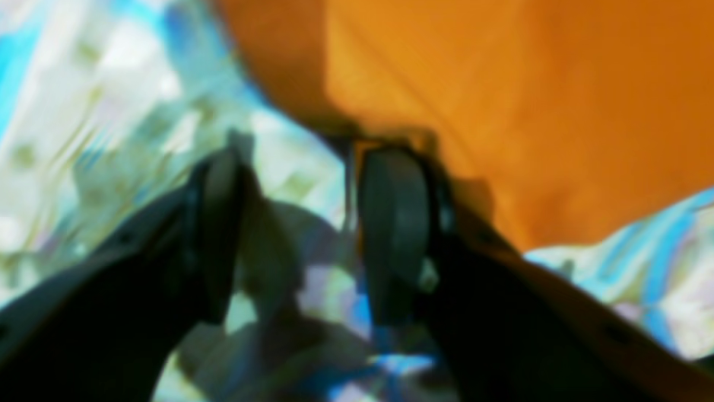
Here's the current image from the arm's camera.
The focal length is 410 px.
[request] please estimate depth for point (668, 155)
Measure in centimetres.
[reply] roughly 11.9 centimetres
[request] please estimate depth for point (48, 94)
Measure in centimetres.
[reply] roughly 9.6 centimetres
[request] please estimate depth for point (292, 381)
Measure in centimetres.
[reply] roughly 12.4 centimetres
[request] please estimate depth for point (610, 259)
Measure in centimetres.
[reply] roughly 12.6 centimetres
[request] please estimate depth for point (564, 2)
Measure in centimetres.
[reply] roughly 10.6 centimetres
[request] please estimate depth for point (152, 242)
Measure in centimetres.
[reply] roughly 7.8 centimetres
